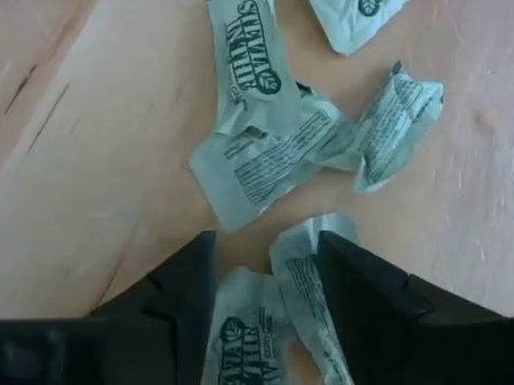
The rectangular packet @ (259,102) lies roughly 4.6 centimetres from the fingertips.
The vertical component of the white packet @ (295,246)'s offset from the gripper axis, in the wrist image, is 0.1 centimetres up.
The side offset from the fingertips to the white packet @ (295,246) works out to 0.6 centimetres to the right.
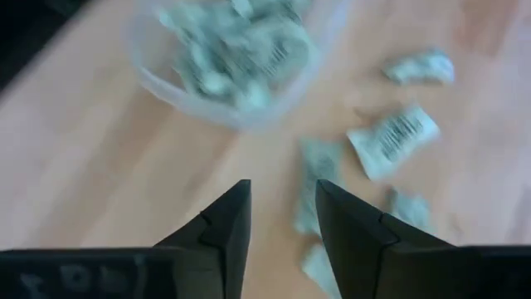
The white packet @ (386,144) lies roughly 9.1 centimetres from the fingertips.
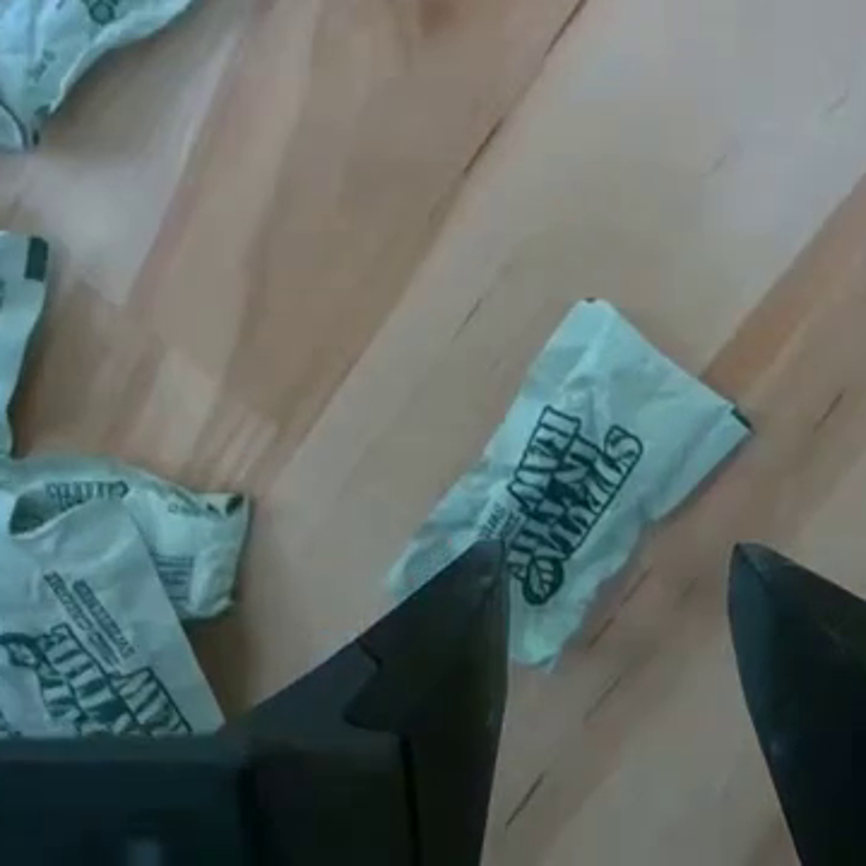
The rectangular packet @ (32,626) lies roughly 9.3 centimetres from the fingertips.
